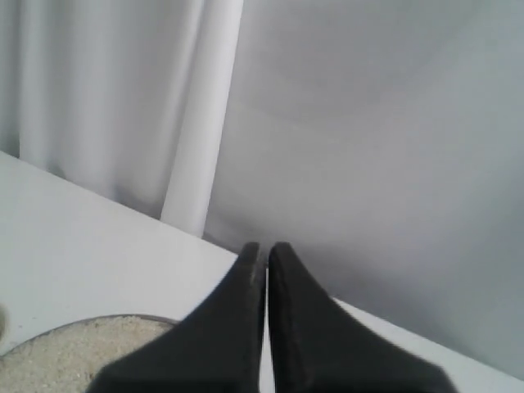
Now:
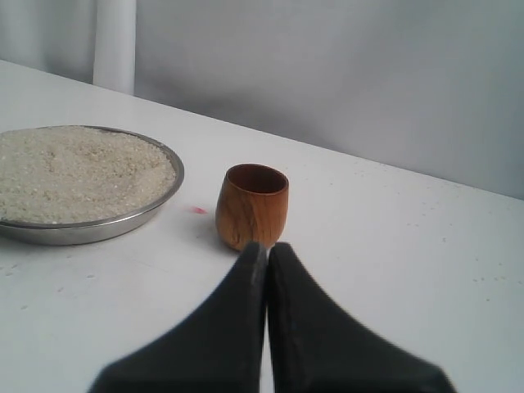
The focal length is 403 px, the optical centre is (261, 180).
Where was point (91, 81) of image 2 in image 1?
[158, 216]
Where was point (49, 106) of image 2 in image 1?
[106, 255]
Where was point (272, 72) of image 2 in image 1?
[376, 230]
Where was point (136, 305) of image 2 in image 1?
out of view
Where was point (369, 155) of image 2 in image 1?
[510, 361]
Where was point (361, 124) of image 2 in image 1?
[501, 318]
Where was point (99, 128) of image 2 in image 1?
[159, 321]
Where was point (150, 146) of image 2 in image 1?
hidden
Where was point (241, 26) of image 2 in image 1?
[343, 175]
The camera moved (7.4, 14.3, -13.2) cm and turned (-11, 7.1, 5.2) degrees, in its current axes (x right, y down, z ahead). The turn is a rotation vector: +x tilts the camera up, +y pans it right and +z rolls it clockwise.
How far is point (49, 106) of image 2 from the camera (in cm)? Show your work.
Match in image 1: (106, 255)
Lens distortion: small
Without the rotation = (106, 255) rotated by (11, -7.1, -5.2) degrees = (54, 195)
Parallax in y = 195 - 106 = 89 px
Pixels from centre = 195 - 180 = 15 px
Depth = (focal length · move down - pixels from centre · move ahead) / parallax = (403 · 14.3 - 15 · (-13.2)) / 89 = (5762.9 - (-198)) / 89 = 5960.9 / 89 = 67.0 cm
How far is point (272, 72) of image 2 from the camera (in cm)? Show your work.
Match in image 1: (376, 230)
Lens distortion: small
Without the rotation = (376, 230) rotated by (11, -7.1, -5.2) degrees = (324, 144)
Parallax in y = 144 - 72 = 72 px
Pixels from centre = 144 - 180 = -36 px
Depth = (focal length · move down - pixels from centre · move ahead) / parallax = (403 · 14.3 - (-36) · (-13.2)) / 72 = (5762.9 - 475.2) / 72 = 5287.7 / 72 = 73.4 cm
